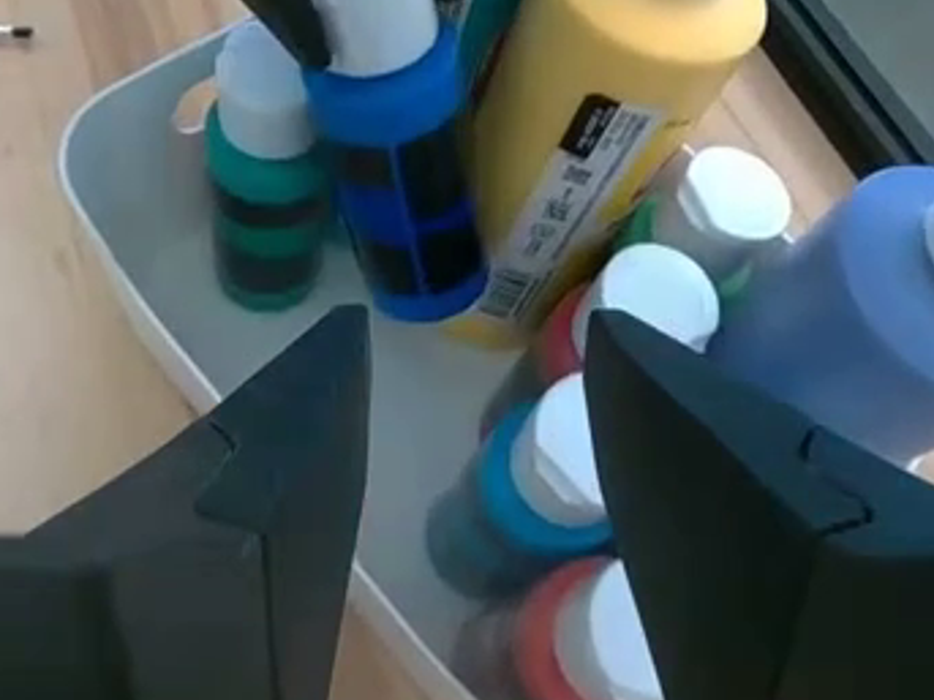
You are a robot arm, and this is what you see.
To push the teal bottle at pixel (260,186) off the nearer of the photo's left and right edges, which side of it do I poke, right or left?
Right.
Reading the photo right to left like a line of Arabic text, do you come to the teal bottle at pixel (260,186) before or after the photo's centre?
After.
